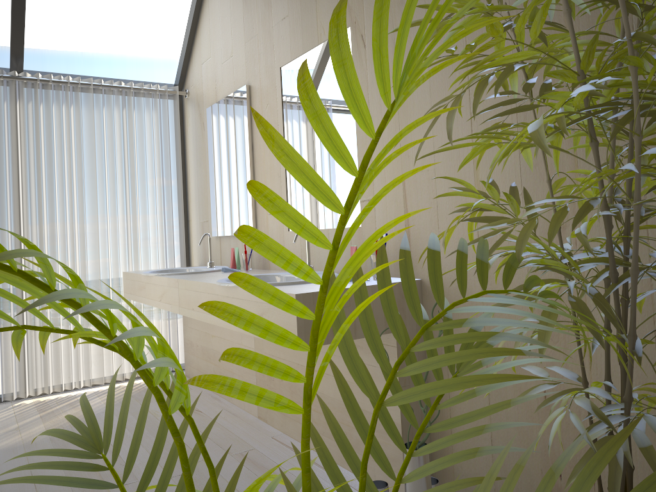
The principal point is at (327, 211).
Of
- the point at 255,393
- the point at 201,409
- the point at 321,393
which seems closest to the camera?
the point at 255,393

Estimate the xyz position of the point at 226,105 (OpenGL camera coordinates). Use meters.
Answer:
(-0.64, 0.67, -3.55)

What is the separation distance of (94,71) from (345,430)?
43.2ft

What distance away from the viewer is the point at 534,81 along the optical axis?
99cm

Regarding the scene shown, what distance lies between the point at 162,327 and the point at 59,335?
2.25ft

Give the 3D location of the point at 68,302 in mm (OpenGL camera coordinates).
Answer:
(-208, -72, -454)

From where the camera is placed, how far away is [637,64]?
0.74m

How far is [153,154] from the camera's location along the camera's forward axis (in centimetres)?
406

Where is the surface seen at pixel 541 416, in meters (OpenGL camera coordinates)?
(0.62, -0.60, -1.66)

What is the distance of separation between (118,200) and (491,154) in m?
2.95

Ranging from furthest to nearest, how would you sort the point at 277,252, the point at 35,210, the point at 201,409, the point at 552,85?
the point at 35,210, the point at 201,409, the point at 552,85, the point at 277,252

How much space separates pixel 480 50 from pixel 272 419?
2530 millimetres

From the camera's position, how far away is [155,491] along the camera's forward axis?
61 cm

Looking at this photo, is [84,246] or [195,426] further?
[84,246]

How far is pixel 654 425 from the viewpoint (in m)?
0.76

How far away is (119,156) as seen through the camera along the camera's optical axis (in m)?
3.97

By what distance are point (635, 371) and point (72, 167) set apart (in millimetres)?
3468

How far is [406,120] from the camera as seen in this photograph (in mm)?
2138

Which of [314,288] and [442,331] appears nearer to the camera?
[442,331]

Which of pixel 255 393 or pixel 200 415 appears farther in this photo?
pixel 200 415

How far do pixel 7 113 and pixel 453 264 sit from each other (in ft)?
10.2

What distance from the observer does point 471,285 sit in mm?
1880

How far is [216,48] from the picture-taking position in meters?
3.72
